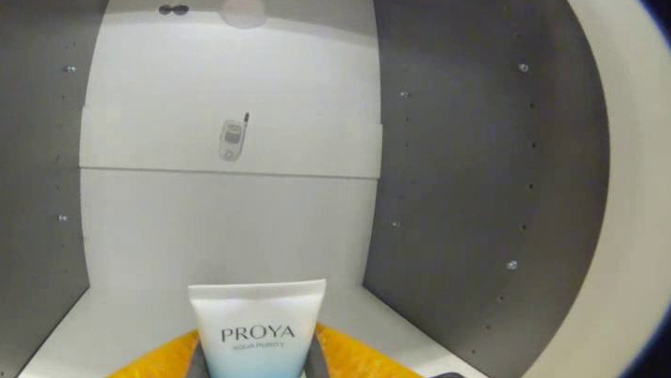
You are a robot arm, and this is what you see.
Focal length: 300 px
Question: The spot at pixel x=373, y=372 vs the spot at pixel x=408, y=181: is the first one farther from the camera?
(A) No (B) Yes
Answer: (A) No

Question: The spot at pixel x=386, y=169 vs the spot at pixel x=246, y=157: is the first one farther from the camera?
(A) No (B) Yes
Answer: (B) Yes

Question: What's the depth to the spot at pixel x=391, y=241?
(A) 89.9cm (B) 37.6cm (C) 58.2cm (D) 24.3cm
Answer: (B) 37.6cm

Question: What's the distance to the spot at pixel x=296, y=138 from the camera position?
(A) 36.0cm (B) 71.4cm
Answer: (A) 36.0cm

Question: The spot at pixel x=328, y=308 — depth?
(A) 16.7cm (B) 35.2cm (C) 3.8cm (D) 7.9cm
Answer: (B) 35.2cm

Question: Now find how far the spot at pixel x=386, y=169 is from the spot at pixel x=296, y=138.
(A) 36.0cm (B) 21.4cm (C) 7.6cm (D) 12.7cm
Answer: (D) 12.7cm

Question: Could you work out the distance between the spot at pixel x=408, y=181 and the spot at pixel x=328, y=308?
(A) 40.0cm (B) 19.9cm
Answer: (B) 19.9cm

